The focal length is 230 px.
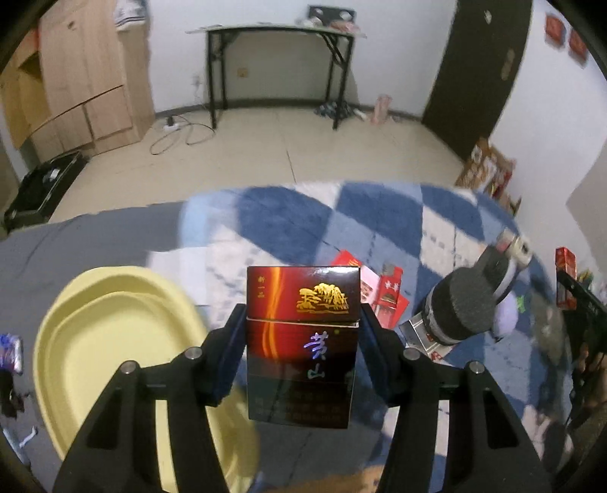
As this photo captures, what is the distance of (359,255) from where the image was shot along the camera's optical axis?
0.813 ft

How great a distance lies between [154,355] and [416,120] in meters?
2.63

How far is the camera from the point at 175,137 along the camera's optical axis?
4.100 feet

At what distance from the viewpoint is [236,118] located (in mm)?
1436

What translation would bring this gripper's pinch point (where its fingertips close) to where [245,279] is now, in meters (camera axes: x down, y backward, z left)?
(-0.009, -0.092, 0.051)

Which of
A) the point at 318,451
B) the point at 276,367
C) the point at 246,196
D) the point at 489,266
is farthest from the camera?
the point at 246,196

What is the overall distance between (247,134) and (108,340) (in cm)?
142.0

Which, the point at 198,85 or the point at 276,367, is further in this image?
the point at 198,85

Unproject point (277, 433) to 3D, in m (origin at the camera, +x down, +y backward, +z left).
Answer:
(0.152, -0.153, 0.017)

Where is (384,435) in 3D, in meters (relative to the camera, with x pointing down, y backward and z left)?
(0.167, -0.154, -0.079)

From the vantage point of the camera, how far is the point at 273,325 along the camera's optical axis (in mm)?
101

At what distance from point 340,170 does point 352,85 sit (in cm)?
107.6

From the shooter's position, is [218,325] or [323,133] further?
[323,133]

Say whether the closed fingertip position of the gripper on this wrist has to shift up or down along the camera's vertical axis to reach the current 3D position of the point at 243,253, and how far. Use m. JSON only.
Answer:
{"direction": "up", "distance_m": 0.035}

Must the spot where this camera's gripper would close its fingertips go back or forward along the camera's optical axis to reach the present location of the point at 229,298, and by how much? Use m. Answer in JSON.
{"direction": "forward", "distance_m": 0.081}

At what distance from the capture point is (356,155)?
130.3 centimetres

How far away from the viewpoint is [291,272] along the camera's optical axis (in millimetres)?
103

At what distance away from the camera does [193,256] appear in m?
0.23

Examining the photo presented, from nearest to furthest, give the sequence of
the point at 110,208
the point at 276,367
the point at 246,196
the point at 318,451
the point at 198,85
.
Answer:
1. the point at 276,367
2. the point at 318,451
3. the point at 246,196
4. the point at 110,208
5. the point at 198,85

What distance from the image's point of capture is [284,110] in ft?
5.19

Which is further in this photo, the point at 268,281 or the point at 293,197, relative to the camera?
the point at 293,197

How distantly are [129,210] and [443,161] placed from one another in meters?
1.96

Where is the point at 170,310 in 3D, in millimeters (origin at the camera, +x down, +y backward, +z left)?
(48, -170, 107)

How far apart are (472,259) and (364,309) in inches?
10.48

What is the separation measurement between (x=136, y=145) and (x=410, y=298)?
5.777 ft

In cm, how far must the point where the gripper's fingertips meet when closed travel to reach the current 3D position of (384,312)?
9.4

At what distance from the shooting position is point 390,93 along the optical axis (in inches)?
64.49
